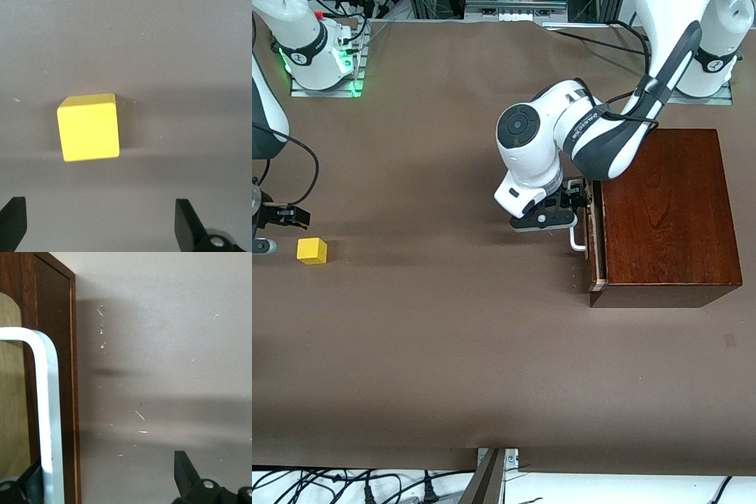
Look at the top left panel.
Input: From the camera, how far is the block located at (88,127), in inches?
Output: Around 8.5 inches.
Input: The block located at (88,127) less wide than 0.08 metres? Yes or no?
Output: yes
